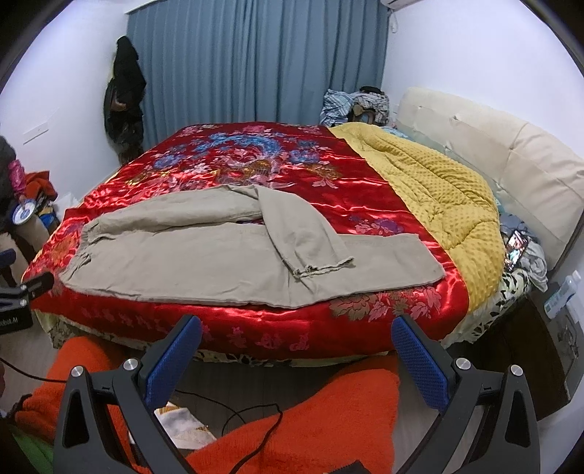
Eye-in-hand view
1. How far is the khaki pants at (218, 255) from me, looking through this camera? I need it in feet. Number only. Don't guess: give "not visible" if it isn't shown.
1.5
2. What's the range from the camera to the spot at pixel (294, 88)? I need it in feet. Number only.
6.3
